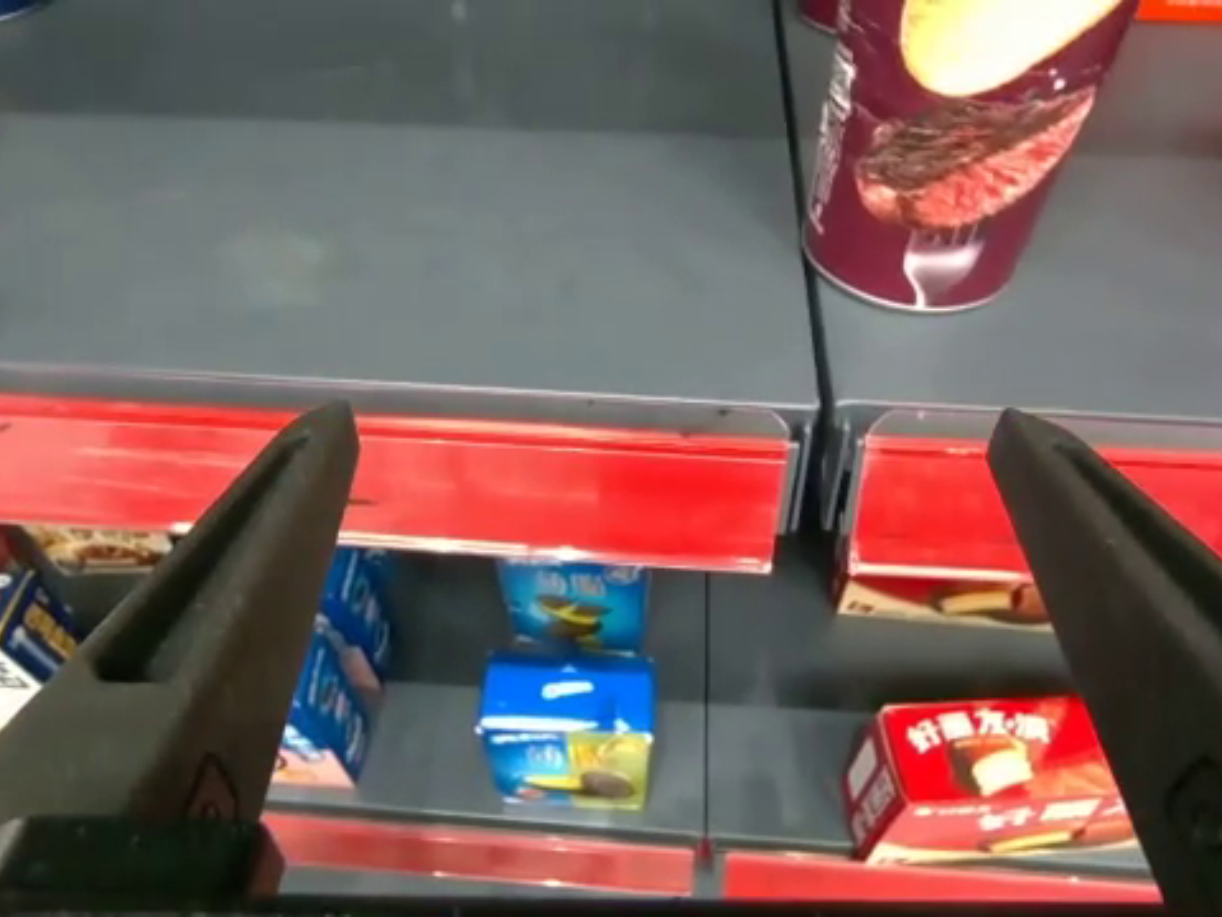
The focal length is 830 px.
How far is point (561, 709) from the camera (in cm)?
44.8
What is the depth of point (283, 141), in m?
0.305
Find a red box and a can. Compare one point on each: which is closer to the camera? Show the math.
Red box: at (976, 775), depth: about 44.1 cm
Can: at (966, 75), depth: about 18.8 cm
Comparison: 18.8 < 44.1
Answer: can
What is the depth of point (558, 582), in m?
0.542
